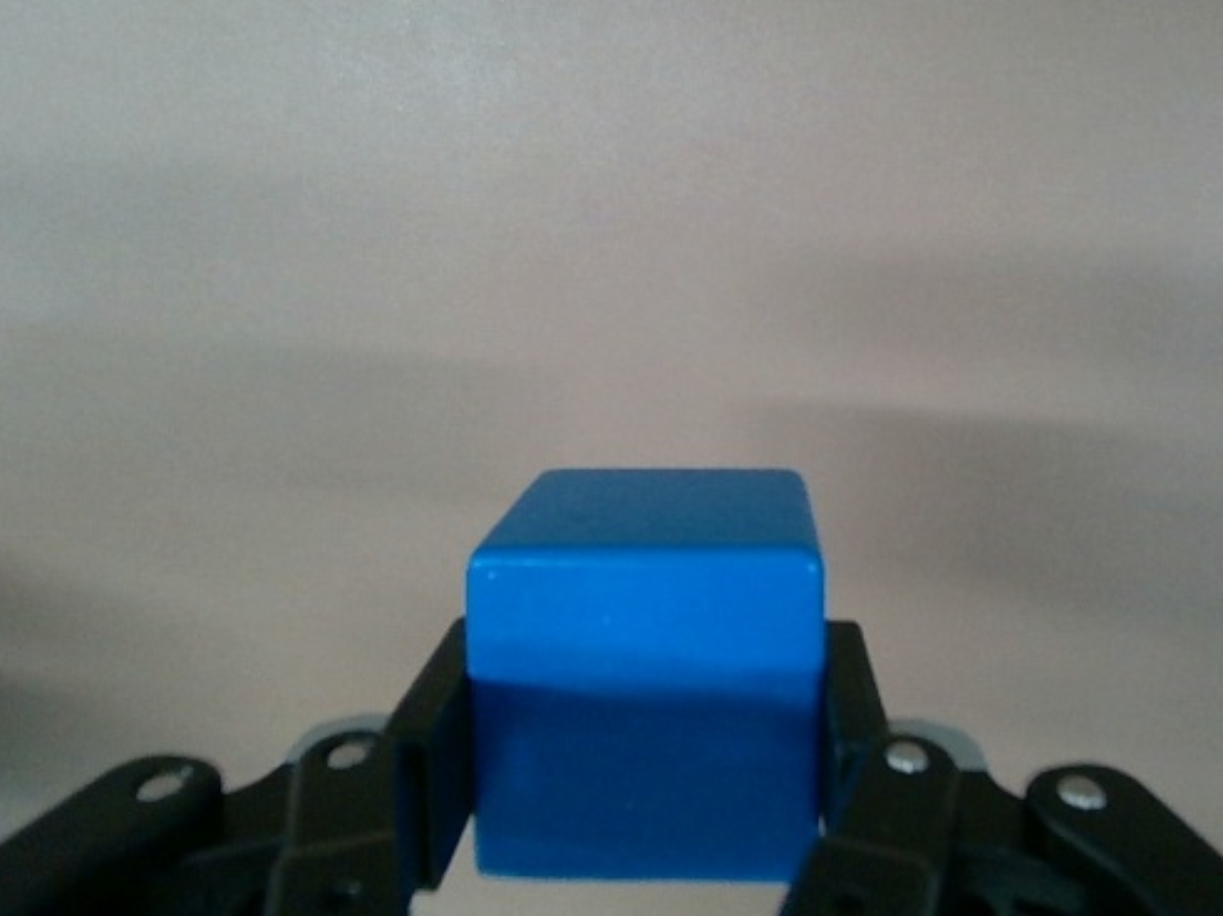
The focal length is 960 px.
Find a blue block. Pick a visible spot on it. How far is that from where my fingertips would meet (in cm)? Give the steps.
Where the fingertips would meet: at (662, 673), depth ≈ 16.4 cm
Blue block: at (646, 604), depth ≈ 13.7 cm
Ahead = object depth - fingertip depth = 13.7 - 16.4 = -2.7 cm
Right of the fingertips ≈ -0.1 cm
Down from the fingertips ≈ -2.0 cm
Distance = √(ahead² + right² + down²) = √((-2.7)² + (-0.1)² + (-2.0)²) = 3.4 cm
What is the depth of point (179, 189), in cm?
33.2
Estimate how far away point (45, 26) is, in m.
0.33
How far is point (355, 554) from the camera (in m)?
0.35
